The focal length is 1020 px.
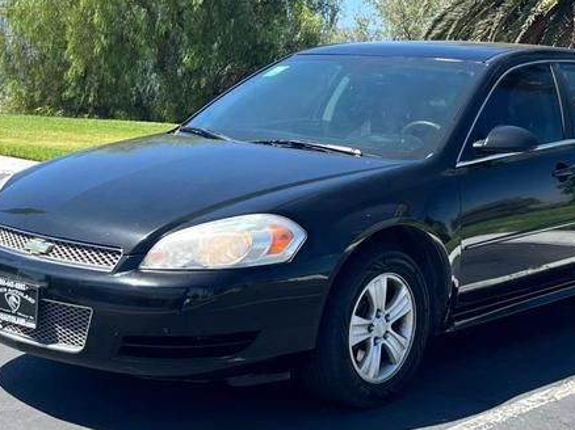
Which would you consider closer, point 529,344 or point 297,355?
point 297,355

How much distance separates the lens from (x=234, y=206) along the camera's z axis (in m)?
4.05

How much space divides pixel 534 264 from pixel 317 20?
28.1m

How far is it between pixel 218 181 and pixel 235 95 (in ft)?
5.50

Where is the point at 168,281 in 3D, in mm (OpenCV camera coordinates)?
(-440, 246, 3803)

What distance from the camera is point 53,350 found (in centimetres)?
401

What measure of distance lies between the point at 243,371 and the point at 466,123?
1.73 m

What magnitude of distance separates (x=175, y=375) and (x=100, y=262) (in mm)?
516

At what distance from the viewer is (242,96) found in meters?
5.78

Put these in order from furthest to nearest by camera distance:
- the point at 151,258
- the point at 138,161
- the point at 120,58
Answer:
the point at 120,58 → the point at 138,161 → the point at 151,258

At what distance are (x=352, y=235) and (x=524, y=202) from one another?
123 cm

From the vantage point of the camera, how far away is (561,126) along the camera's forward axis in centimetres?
544

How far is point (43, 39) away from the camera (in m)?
33.5

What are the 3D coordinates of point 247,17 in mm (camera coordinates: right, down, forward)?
(-1270, -6264, 32152)

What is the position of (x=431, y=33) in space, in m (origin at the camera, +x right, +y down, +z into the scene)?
(2.47, -3.13, 17.29)

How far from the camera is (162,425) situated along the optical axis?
4104 mm

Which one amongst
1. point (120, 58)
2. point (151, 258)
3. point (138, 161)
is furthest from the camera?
point (120, 58)

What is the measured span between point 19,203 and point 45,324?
64 cm

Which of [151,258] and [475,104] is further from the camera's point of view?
[475,104]

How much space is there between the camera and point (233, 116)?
5.55 m

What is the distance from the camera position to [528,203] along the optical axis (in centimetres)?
498

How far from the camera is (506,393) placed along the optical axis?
15.2ft
